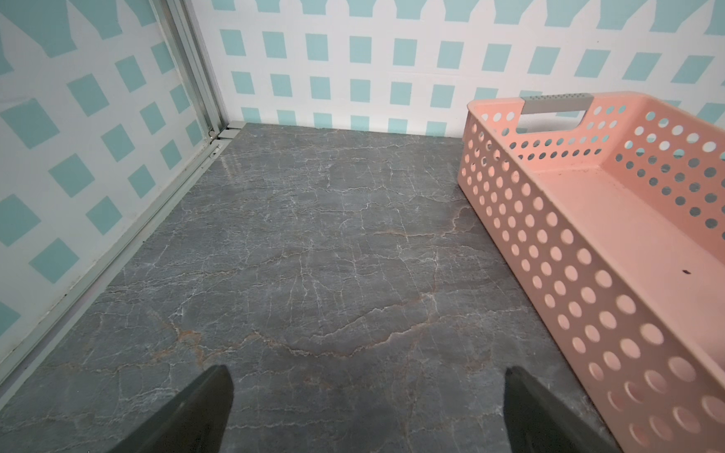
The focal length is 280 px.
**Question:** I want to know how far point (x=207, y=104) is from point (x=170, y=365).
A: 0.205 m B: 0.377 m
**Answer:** B

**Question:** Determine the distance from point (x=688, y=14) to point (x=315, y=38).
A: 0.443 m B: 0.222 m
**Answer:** A

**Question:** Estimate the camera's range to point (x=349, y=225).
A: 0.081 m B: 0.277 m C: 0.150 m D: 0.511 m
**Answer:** B

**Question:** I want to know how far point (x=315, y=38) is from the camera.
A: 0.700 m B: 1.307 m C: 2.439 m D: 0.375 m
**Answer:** D

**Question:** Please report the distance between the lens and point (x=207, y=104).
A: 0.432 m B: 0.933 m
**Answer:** A

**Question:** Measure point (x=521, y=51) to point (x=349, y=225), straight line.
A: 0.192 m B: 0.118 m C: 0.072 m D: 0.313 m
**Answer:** D

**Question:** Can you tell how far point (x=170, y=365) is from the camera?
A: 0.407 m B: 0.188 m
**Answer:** B

